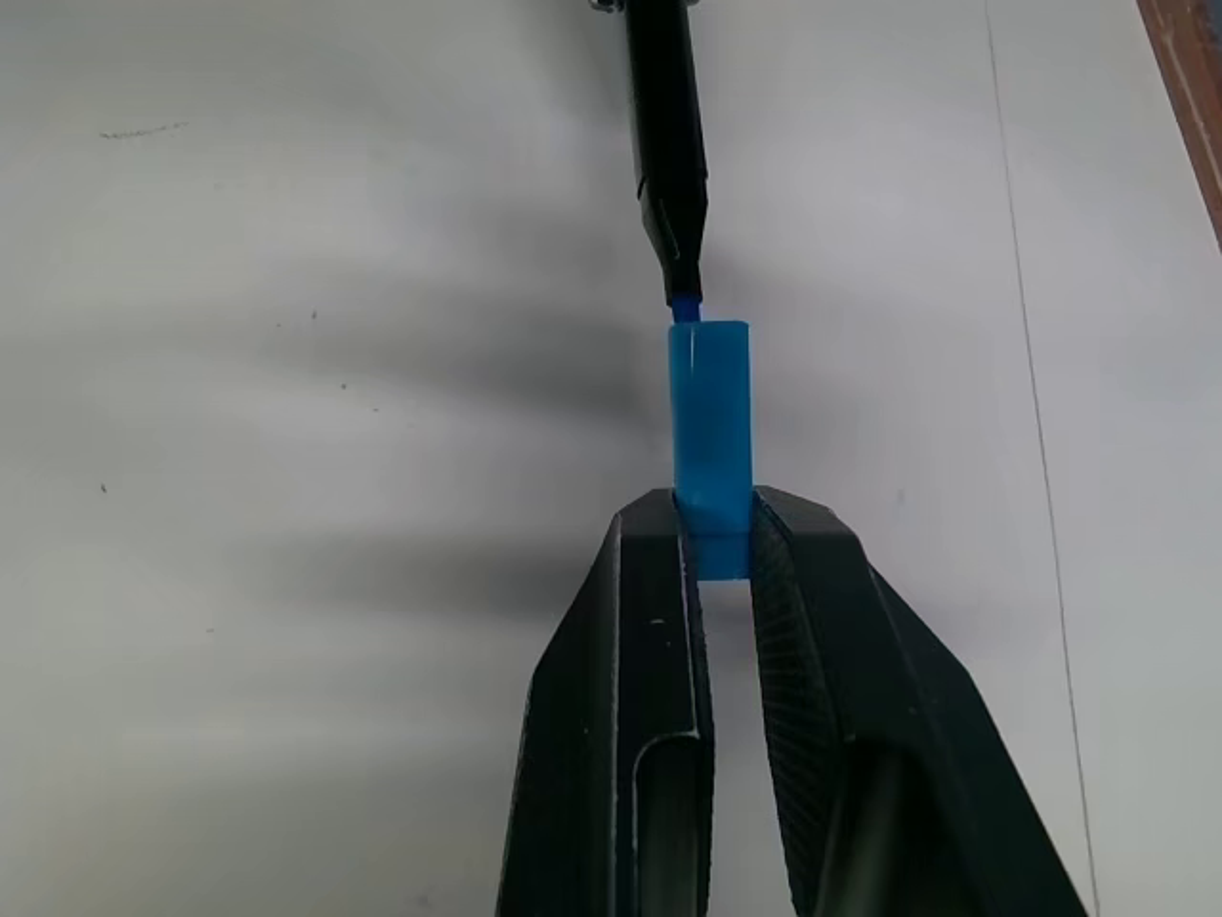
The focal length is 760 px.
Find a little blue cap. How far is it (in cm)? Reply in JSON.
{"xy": [707, 430], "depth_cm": 9.7}
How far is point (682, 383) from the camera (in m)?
0.099
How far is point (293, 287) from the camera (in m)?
0.147
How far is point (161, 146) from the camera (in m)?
0.142
